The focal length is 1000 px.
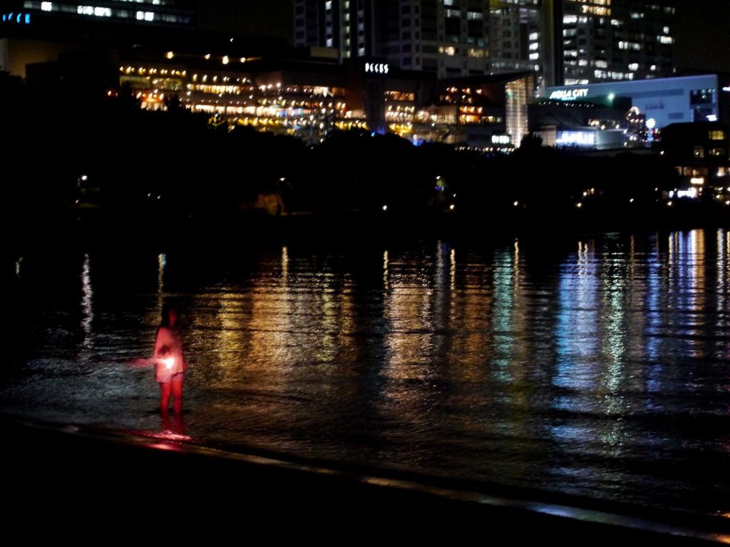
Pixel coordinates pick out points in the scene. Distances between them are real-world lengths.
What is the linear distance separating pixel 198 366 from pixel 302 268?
22819 mm

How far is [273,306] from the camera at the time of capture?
25672 millimetres

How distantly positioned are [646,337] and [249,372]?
26.7 ft

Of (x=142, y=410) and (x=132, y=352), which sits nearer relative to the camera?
(x=142, y=410)

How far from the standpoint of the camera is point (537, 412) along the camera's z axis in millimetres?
12797

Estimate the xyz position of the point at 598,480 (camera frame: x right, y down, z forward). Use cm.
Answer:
(225, 200, 967)

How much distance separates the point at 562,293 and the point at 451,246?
2935cm

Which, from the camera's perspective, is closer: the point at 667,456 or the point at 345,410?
the point at 667,456

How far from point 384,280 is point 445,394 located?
783 inches

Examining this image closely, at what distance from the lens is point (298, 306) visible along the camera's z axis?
25672 millimetres

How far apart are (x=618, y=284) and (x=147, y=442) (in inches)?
892

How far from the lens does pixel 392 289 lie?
1195 inches

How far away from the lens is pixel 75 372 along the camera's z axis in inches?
650

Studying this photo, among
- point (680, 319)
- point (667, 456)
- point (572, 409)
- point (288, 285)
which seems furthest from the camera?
point (288, 285)

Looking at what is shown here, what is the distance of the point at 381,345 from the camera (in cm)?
1894

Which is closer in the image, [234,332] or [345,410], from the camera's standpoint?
[345,410]

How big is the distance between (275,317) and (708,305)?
11.0 metres

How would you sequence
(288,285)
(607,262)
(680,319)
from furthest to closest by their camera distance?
(607,262) > (288,285) > (680,319)

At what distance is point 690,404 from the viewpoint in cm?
1305

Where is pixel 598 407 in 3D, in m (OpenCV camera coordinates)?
(3.03, 1.74, 13.03)

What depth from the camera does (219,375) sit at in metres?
15.9

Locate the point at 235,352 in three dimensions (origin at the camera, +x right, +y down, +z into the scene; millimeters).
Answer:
(-2341, 1438, 18141)

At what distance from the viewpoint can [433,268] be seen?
39.7 metres
